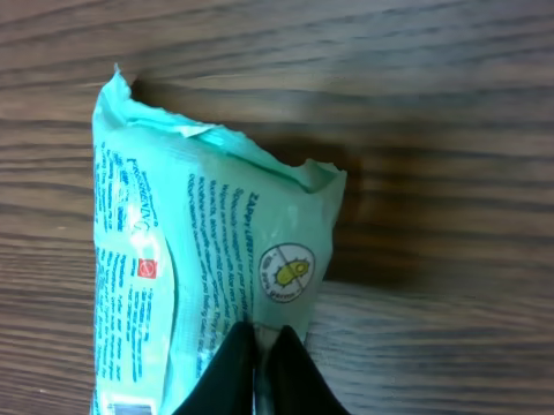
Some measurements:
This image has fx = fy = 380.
Measured from the camera, pixel 375,280 is eleven centimetres away.
Looking through the camera, pixel 195,70 is about eleven centimetres away.
The segment joining pixel 195,70 and pixel 324,194 has a length of six centimetres.
Measured from the camera, the closer of pixel 324,194 and pixel 446,278 is pixel 324,194.
The real-world distance between pixel 375,280 and pixel 125,159 is approximately eight centimetres.
Measured from the camera, pixel 72,175 is thirteen centimetres away.
